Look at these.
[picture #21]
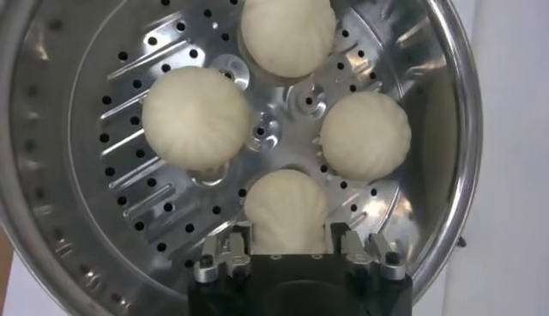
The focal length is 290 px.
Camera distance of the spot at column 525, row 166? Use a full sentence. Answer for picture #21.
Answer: Relative to the camera, the spot at column 525, row 166 sits at a depth of 46.2 centimeters.
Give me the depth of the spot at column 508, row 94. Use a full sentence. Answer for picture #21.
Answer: From the lens, the spot at column 508, row 94 is about 45.0 centimeters away.
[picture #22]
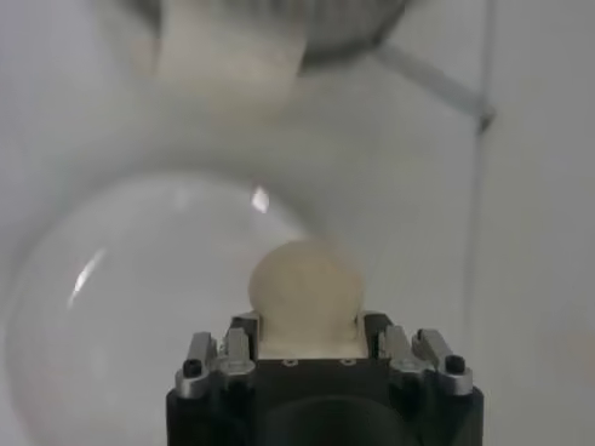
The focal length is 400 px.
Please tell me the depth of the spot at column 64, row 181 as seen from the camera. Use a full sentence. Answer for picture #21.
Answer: The spot at column 64, row 181 sits 19.2 centimeters from the camera.
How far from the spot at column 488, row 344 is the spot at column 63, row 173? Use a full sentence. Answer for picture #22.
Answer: The spot at column 63, row 173 and the spot at column 488, row 344 sit about 49.6 centimeters from each other.
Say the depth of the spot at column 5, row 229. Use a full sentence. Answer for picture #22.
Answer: From the look of it, the spot at column 5, row 229 is 35.6 centimeters from the camera.
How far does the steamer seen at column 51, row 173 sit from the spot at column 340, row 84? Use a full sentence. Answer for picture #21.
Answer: The spot at column 340, row 84 and the steamer seen at column 51, row 173 sit about 22.5 centimeters from each other.
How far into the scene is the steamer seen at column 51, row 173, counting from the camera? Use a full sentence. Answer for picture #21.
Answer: The distance from the camera to the steamer seen at column 51, row 173 comes out to 18.1 centimeters.
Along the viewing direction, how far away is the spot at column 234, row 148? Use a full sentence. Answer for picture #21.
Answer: The distance from the camera to the spot at column 234, row 148 comes out to 19.8 centimeters.
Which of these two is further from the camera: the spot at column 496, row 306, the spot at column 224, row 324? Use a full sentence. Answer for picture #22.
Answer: Of the spot at column 496, row 306 and the spot at column 224, row 324, the more remote from the camera is the spot at column 496, row 306.
